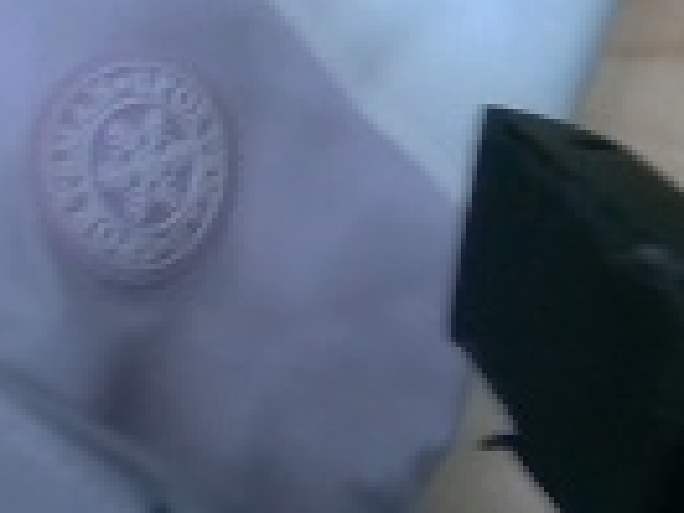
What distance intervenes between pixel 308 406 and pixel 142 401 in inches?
0.77

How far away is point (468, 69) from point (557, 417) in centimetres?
8.2

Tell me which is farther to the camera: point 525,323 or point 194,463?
point 194,463

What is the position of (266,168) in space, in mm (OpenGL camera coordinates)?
(-10, 11, -144)

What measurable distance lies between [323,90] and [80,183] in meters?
0.04

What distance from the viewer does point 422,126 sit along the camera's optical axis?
6.01 inches

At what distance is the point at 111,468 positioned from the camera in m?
0.12

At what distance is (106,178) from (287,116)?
0.03 meters

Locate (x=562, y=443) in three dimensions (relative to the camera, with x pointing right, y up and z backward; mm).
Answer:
(14, -13, -85)

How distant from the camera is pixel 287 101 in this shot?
0.486 feet

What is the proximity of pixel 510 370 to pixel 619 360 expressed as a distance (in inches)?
0.56

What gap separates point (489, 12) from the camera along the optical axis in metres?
0.17

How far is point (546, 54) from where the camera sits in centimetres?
16.5

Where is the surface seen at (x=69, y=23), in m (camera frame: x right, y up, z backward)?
(-0.035, 0.031, -0.144)

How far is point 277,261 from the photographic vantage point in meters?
0.14

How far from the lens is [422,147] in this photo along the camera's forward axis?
0.15m

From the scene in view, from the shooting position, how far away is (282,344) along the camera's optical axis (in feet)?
0.45

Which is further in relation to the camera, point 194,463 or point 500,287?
point 194,463

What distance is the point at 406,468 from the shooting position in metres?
0.14
